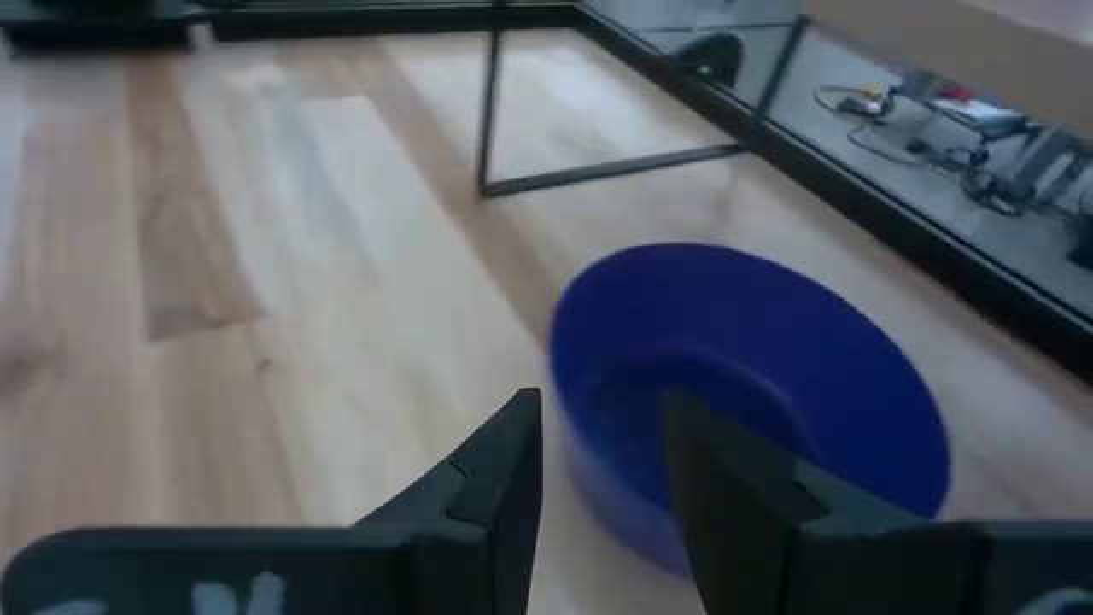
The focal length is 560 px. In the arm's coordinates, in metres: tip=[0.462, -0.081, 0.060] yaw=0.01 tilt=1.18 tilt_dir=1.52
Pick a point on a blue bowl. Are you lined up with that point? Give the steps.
Blue bowl: at (689, 316)
Where the gripper would land if lowered vertically: (541, 561)
Gap right in the image ≈ 0.052 m
Gap up in the image ≈ 0.086 m
Image right, in the arm's axes = (cos(yaw), sin(yaw)) = (cos(0.01), sin(0.01)) = (1.000, 0.010)
Image up, in the arm's axes = (-sin(yaw), cos(yaw)) = (-0.010, 1.000)
Move = gap right * image right + gap up * image up = 0.052 * (1.000, 0.010) + 0.086 * (-0.010, 1.000) = (0.051, 0.087) m
Goal = tip + move = (0.462, -0.081) + (0.051, 0.087) = (0.513, 0.006) m
Distance to move = sqrt(0.051^2 + 0.087^2) = 0.101 m
Lined up (within 0.02 m)? 0.101 >= 0.02, so no
